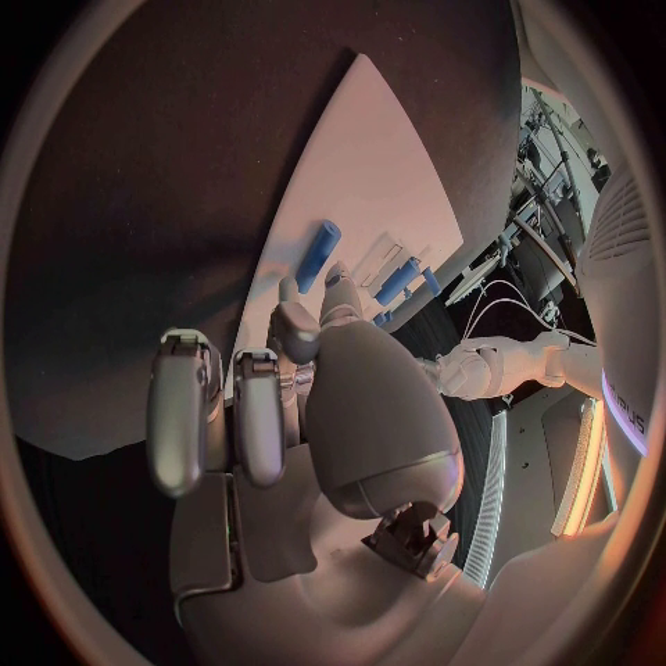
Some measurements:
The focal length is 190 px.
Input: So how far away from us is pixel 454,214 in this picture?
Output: 0.204m.
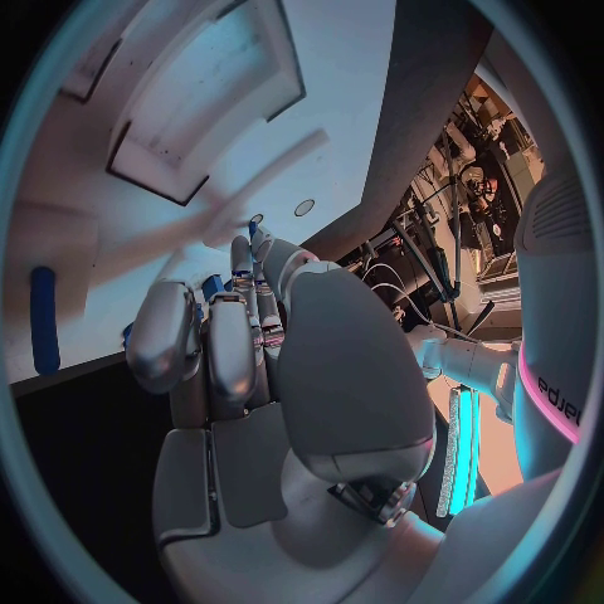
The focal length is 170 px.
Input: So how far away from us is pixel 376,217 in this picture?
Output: 0.396m.
